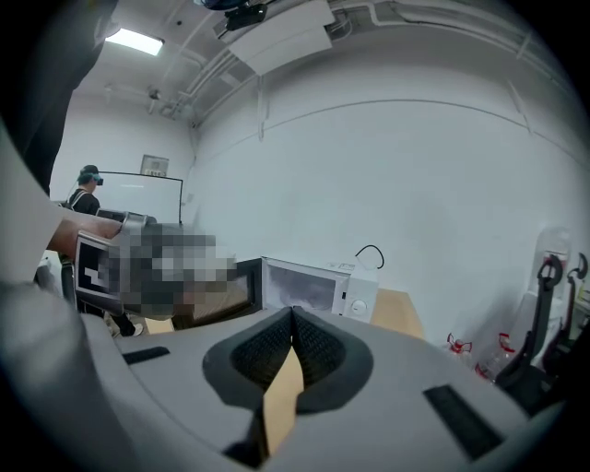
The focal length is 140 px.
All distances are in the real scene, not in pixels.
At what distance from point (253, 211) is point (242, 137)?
2.972ft

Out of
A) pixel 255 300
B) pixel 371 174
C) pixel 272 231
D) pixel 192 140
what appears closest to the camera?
pixel 255 300

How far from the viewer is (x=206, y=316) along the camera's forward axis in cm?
35.2

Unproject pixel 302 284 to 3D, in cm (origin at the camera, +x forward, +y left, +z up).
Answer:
(62.5, -3.6, -22.1)

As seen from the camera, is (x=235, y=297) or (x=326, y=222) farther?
(x=326, y=222)

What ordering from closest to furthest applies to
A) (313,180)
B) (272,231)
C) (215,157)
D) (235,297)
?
1. (235,297)
2. (313,180)
3. (272,231)
4. (215,157)

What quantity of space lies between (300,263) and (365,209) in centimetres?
61.7

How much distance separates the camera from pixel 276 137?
1.112m

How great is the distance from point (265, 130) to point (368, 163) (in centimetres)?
103.2

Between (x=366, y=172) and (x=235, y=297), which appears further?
(x=366, y=172)

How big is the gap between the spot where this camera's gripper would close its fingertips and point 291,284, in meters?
0.552

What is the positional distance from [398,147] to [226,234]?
177.1 cm

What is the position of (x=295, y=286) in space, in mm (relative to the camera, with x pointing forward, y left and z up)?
(627, -1, -230)

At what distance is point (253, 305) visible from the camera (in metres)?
0.506

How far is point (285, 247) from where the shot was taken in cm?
113.0

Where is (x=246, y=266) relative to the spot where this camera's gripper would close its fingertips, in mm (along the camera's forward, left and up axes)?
(359, 162, -52)

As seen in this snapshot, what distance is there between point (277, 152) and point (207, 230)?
4.578 feet

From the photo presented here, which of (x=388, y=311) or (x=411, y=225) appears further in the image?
(x=411, y=225)

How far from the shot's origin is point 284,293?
23.69 inches

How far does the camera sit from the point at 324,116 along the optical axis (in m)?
0.888

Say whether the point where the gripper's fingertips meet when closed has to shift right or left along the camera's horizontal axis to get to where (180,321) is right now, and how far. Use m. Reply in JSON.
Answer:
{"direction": "left", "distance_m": 0.305}

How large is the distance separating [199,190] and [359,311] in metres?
2.407

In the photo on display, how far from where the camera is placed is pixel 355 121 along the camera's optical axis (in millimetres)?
783

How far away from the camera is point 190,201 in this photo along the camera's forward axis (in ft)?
6.630

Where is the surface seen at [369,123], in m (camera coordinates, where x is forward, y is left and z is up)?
(0.741, -0.513, 0.783)

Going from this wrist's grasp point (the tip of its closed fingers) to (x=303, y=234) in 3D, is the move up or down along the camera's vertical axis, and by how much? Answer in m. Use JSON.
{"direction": "up", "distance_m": 0.070}

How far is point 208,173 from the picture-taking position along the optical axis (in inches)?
66.62
